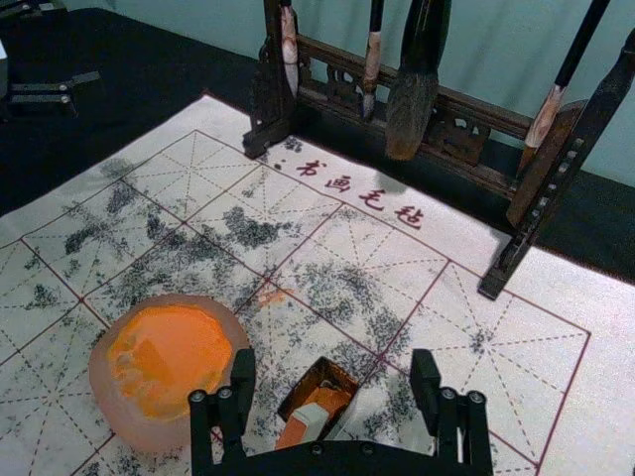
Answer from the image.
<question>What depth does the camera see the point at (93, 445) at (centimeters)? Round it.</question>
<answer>It's roughly 23 centimeters from the lens.</answer>
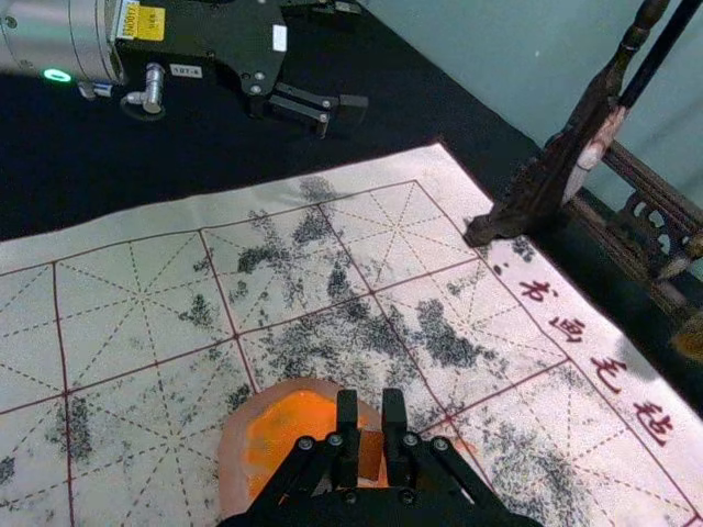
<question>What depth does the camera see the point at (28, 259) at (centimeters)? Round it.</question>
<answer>It's roughly 29 centimeters from the lens.</answer>
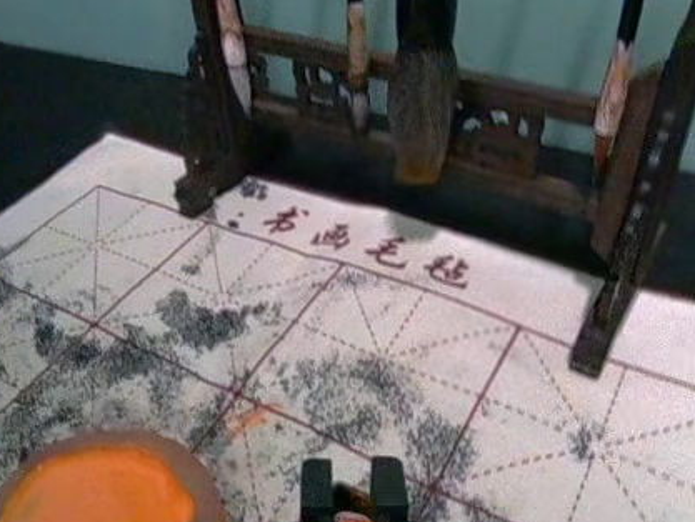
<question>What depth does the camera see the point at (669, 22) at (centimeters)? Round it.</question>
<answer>It's roughly 37 centimeters from the lens.</answer>
